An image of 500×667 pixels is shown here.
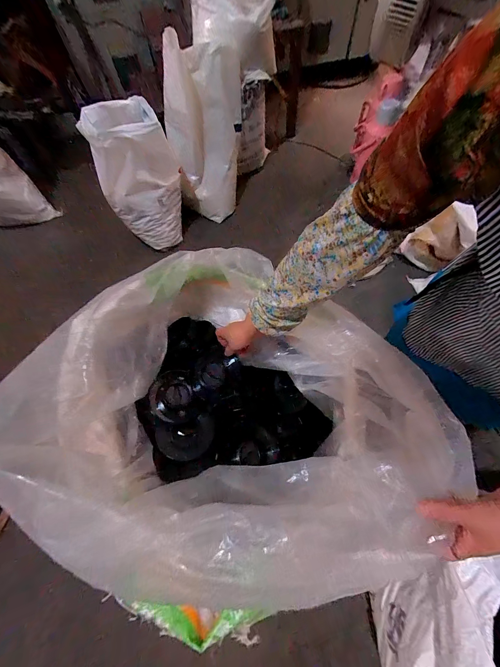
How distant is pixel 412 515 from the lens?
14.84 inches

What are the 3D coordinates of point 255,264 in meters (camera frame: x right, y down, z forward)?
(0.013, -0.171, 0.681)

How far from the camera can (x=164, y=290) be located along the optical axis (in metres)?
0.63

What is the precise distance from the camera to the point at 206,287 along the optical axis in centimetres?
69.1

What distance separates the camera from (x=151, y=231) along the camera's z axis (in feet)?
4.64

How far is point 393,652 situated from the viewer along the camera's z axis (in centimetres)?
56.0

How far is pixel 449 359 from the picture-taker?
571 mm

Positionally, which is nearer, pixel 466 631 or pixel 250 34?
pixel 466 631

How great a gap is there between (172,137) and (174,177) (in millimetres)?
169

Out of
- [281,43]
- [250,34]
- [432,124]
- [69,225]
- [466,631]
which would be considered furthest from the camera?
[69,225]

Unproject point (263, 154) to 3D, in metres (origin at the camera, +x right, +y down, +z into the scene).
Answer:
(0.087, -1.132, 1.737)

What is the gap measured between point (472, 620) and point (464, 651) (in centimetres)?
5.1

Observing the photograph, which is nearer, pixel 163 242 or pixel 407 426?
pixel 407 426

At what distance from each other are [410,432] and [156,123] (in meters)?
1.43

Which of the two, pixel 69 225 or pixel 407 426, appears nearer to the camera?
pixel 407 426

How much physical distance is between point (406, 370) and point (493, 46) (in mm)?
433

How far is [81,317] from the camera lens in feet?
1.83

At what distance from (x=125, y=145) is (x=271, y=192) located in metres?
1.08

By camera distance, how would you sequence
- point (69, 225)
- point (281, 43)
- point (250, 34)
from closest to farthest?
1. point (250, 34)
2. point (281, 43)
3. point (69, 225)

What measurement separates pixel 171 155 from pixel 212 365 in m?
1.22

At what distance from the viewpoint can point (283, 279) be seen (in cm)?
42.8

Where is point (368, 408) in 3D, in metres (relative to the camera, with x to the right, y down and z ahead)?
(0.227, 0.143, 0.520)

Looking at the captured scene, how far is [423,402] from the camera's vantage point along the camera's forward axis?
1.580ft
